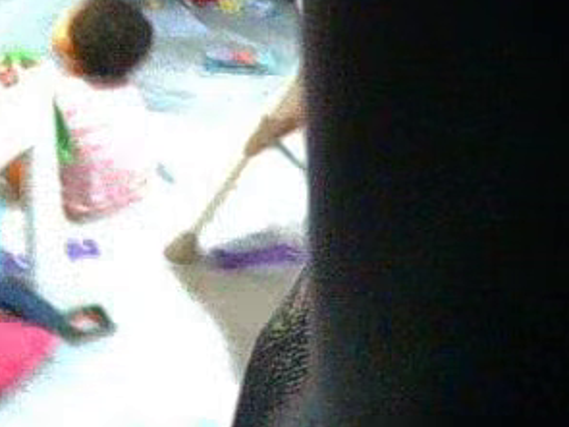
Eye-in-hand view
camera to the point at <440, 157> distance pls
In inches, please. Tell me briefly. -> The distance between the lens and the point at <440, 157> is 2.1 inches.
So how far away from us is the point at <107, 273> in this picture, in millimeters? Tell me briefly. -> Looking through the camera, the point at <107, 273> is about 1387 millimeters away.
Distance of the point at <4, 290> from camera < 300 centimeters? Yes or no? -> yes
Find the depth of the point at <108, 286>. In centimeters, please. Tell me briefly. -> Along the camera's viewing axis, the point at <108, 286> is 135.3 centimeters out.
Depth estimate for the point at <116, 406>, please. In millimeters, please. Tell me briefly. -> Relative to the camera, the point at <116, 406> sits at a depth of 1144 millimeters.
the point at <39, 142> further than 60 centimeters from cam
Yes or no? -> yes
